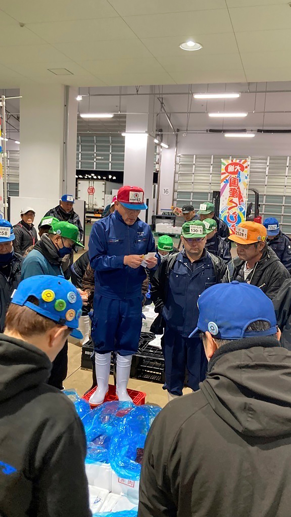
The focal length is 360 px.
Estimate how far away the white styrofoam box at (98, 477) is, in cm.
211.5
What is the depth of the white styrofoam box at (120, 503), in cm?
201.4
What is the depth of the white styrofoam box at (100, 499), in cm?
205.3
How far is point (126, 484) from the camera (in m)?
2.066
